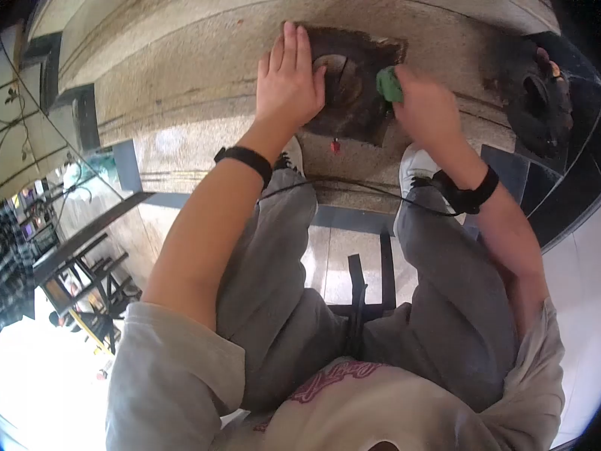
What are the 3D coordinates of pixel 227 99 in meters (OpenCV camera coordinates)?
(-0.153, -0.269, 0.420)

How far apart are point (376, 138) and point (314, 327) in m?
0.303

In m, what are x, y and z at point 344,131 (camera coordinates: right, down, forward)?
(0.074, -0.155, 0.354)

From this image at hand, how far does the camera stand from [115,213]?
0.820 meters

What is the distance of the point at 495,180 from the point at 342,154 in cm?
41.2

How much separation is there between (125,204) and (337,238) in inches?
38.55

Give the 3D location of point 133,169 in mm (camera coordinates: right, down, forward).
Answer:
(-721, -253, 792)

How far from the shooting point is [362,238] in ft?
3.002

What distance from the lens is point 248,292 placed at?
23.6 cm

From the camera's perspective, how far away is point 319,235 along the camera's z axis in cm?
95.8

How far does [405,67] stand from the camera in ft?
0.723

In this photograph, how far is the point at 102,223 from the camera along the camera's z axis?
777mm

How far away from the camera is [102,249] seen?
1.722 meters

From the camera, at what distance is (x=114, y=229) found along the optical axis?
149.2 centimetres

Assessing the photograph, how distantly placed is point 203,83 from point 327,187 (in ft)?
1.366

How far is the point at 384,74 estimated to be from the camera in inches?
10.03

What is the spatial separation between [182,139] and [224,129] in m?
0.176
